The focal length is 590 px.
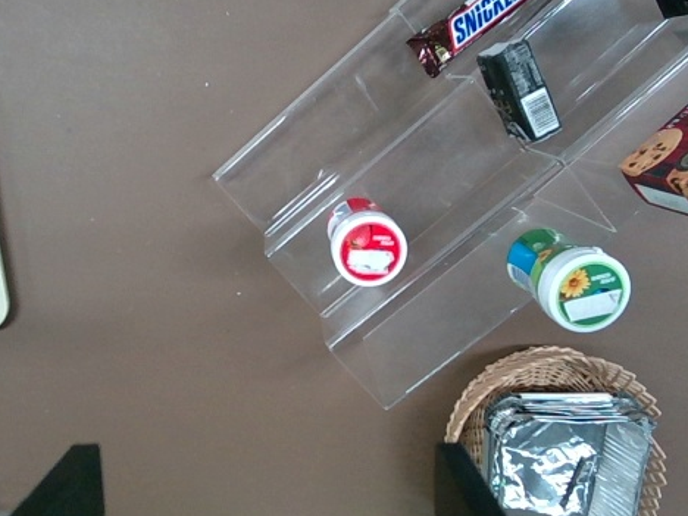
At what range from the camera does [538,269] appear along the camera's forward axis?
385 mm

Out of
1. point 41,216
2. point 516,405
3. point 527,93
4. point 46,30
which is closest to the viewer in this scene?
point 527,93

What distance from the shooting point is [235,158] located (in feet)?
1.83

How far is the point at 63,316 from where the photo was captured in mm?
592

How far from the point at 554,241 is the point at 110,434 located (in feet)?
1.66

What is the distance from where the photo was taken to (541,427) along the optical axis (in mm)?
612

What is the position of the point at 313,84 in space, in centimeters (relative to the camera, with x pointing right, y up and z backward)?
(-2.8, 16.3, -54.4)

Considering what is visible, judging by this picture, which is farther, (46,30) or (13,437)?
(13,437)

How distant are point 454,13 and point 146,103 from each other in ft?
0.94

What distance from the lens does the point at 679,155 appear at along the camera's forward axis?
392 mm

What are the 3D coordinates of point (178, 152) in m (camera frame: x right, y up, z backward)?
(-0.160, 0.103, -0.554)

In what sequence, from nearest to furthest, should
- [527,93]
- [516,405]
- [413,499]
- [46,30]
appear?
[527,93] → [46,30] → [516,405] → [413,499]

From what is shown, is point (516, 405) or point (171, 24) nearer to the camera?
point (171, 24)

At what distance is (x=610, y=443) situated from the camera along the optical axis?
0.62 metres

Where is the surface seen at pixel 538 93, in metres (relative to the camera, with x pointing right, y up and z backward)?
(0.135, 0.115, -0.415)

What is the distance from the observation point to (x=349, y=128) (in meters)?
0.56

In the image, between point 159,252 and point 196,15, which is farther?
point 159,252

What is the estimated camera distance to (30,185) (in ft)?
1.81

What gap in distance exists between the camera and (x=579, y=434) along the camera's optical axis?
2.030ft

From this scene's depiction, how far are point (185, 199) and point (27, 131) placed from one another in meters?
0.16

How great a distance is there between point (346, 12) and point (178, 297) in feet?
1.06

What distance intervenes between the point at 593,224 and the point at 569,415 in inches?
7.83

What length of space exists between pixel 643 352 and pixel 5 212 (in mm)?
681
